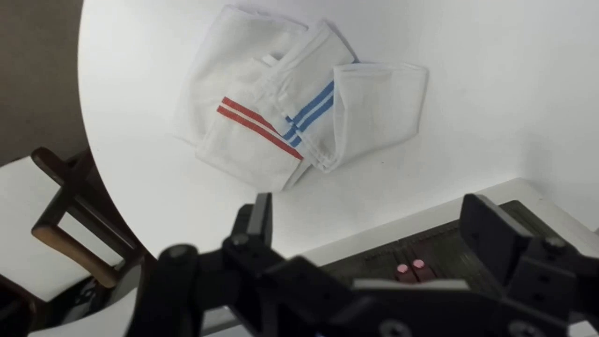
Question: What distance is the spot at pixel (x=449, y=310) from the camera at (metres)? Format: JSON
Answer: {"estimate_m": 0.089}

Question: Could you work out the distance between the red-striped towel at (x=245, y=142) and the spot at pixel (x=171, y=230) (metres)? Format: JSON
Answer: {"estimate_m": 0.236}

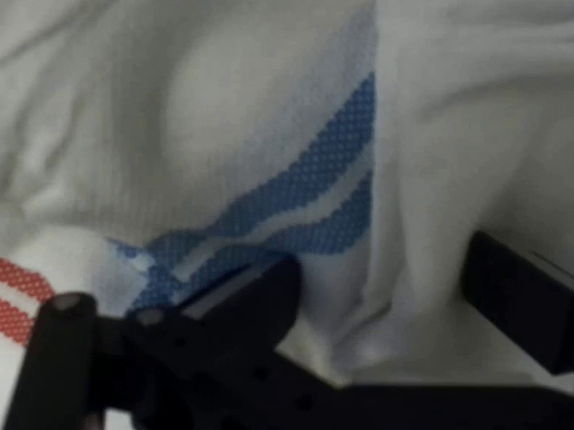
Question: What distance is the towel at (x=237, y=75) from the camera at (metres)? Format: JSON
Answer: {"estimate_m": 0.126}

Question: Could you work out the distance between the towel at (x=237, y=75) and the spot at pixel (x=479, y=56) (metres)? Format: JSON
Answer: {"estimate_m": 0.055}

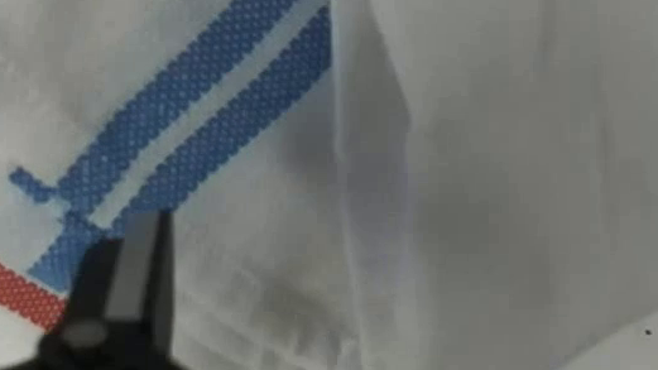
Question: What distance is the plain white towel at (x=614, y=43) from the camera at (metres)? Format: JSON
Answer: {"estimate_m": 0.191}

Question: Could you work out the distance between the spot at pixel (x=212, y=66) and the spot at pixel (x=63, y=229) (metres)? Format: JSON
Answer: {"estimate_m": 0.051}

